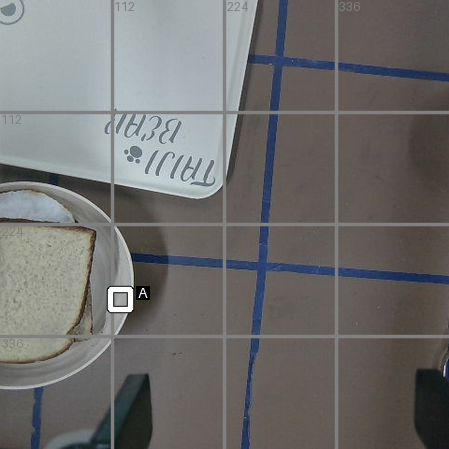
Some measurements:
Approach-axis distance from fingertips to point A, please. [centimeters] 32.6 centimetres forward.
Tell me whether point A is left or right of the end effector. Hmm, left.
